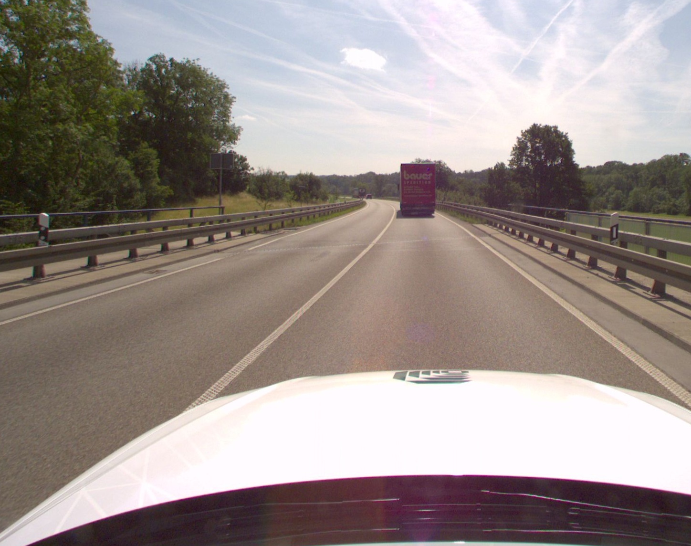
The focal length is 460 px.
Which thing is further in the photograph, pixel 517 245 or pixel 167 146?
pixel 167 146

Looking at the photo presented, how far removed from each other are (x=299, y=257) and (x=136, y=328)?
255 inches

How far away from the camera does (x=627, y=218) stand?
897 centimetres

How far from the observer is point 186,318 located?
652 centimetres

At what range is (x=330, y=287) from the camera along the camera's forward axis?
322 inches

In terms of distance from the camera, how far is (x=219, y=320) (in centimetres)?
639

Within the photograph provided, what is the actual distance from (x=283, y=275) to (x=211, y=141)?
66530 mm

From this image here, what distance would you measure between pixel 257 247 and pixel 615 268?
10628 mm

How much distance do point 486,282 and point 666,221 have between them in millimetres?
3486

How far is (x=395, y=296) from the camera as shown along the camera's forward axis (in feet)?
23.7

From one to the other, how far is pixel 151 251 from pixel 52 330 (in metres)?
7.06

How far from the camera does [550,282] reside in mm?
7702

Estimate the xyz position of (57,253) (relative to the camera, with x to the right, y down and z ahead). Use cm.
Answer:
(-500, -43, 932)

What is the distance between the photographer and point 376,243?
15.3 meters

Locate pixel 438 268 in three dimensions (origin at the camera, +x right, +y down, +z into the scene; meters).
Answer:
(1.99, -0.08, 9.63)

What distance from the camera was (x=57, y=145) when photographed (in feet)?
122

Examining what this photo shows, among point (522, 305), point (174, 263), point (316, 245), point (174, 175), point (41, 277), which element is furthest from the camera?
point (174, 175)

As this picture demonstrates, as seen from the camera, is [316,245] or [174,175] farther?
[174,175]

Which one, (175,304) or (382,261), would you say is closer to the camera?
(175,304)

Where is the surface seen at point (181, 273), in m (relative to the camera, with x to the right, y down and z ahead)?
(-3.29, -0.07, 10.47)

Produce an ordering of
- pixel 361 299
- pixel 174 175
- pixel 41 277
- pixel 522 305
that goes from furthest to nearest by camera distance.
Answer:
pixel 174 175 > pixel 41 277 > pixel 361 299 > pixel 522 305

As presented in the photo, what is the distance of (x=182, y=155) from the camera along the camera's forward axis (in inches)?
2667

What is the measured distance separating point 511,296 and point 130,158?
57.1 meters
